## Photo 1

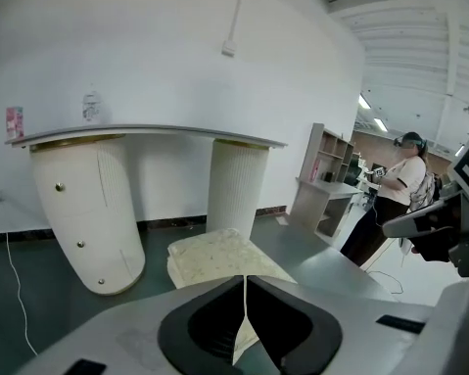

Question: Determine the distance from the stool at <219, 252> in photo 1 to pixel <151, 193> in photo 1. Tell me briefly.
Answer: 76.0 cm

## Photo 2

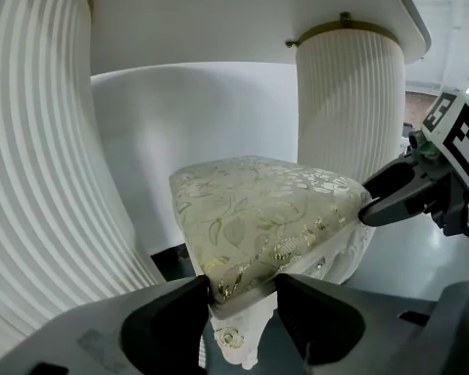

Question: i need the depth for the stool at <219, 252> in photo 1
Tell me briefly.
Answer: Close to 40.1 cm.

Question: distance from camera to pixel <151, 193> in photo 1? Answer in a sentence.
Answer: That's 93.9 cm.

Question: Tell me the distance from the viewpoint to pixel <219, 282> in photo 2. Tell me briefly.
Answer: Depth: 7.9 cm.

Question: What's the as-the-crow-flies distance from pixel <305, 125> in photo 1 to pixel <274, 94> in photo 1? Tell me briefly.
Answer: Estimated: 46.9 cm.

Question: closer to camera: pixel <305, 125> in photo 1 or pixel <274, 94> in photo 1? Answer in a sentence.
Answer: The closer one is pixel <274, 94> in photo 1.

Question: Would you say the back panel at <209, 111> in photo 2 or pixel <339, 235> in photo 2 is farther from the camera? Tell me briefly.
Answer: Looks like the back panel at <209, 111> in photo 2.

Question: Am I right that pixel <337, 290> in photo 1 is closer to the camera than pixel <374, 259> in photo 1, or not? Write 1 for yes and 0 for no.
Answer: 1

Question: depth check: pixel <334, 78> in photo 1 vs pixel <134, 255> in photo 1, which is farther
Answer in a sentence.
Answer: It's pixel <334, 78> in photo 1.

